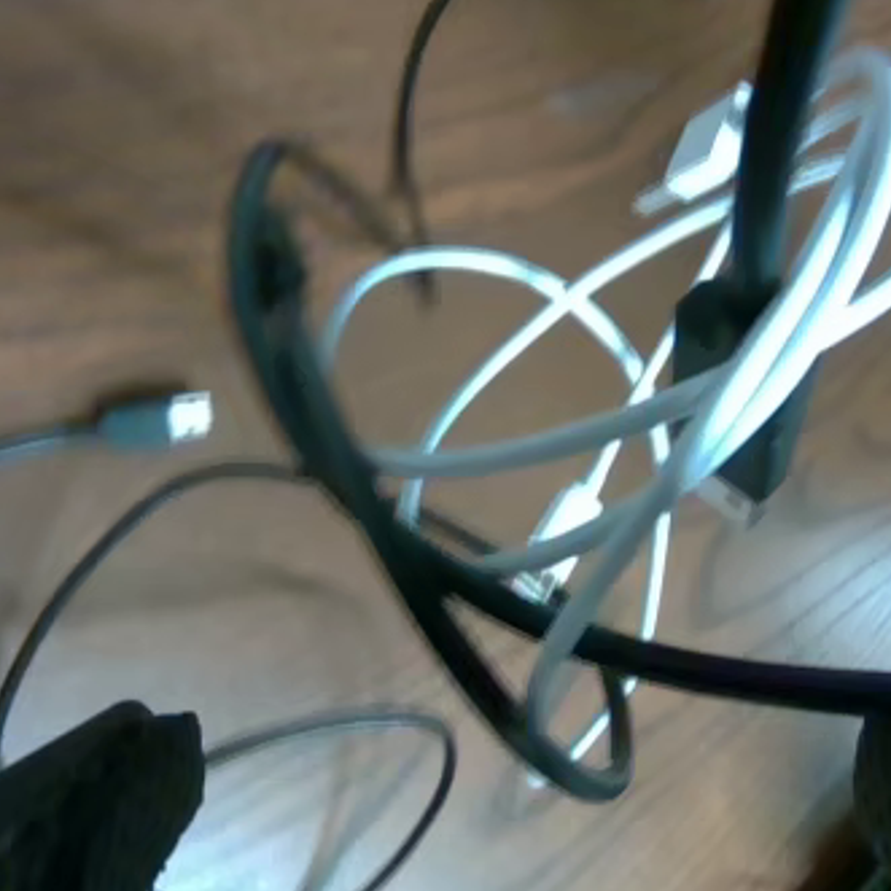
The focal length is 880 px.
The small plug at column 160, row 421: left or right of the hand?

Left.

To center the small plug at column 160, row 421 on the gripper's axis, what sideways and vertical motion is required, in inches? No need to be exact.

5 in to the left, 2 in down.

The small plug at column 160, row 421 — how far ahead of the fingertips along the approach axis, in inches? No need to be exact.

Roughly 8 in.

